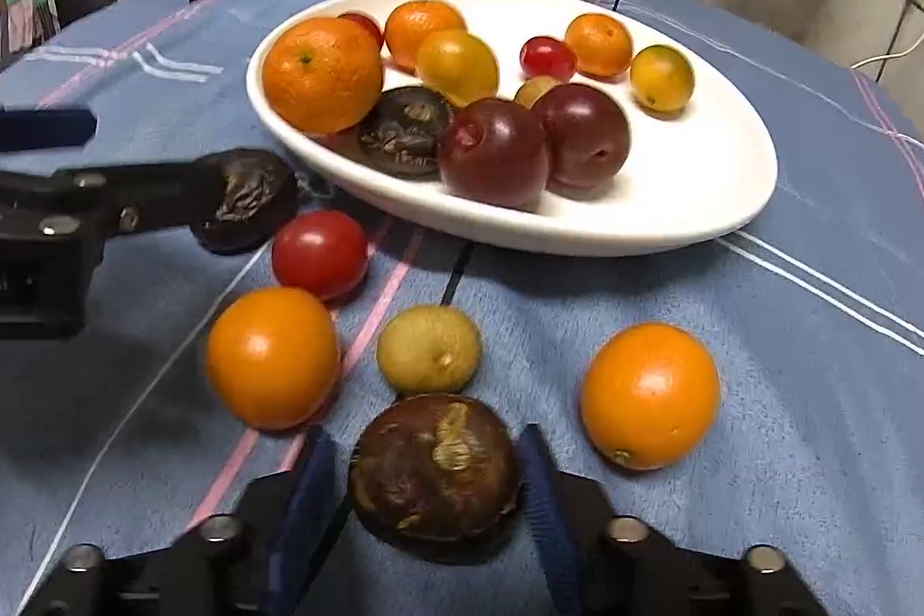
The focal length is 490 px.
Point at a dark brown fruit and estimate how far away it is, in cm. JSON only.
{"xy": [433, 469], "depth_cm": 10.3}
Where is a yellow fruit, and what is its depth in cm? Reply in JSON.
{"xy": [455, 64], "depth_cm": 19.5}
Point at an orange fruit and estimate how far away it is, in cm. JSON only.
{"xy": [652, 387], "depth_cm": 10.6}
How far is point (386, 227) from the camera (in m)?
0.176
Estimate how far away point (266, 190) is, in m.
0.162
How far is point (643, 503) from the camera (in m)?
0.117
